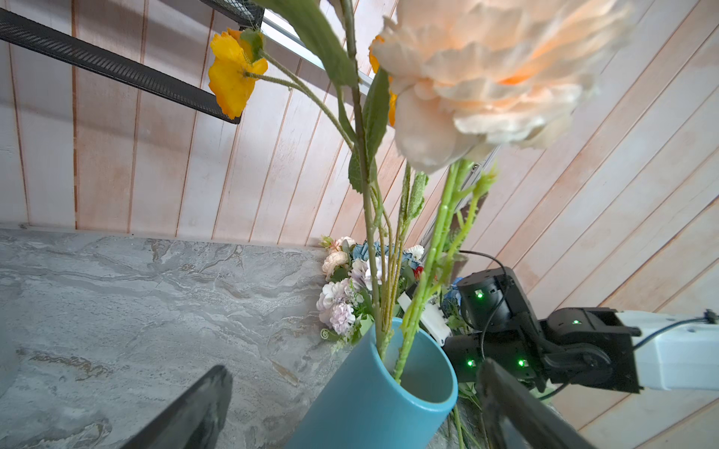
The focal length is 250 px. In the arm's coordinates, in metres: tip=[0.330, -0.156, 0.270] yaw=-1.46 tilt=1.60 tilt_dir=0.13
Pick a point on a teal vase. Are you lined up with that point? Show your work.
Teal vase: pixel (373, 397)
Spot straight below the gripper: below the image
Gap right in the image ≈ 0.042 m
Gap up in the image ≈ 0.040 m
Image right, in the arm's axes = (cos(yaw), sin(yaw)) = (cos(-1.46), sin(-1.46)) = (0.111, -0.994)
Image up, in the arm's axes = (-sin(yaw), cos(yaw)) = (0.994, 0.111)
Move = gap right × image right + gap up × image up = 0.042 × (0.111, -0.994) + 0.040 × (0.994, 0.111) = (0.044, -0.037) m
Goal = tip + move = (0.330, -0.156) + (0.044, -0.037) = (0.374, -0.193) m
Length of the move = √(0.044² + (-0.037)²) = 0.057 m
Lined up (within 0.02 m)? 0.057 ≥ 0.02, so no
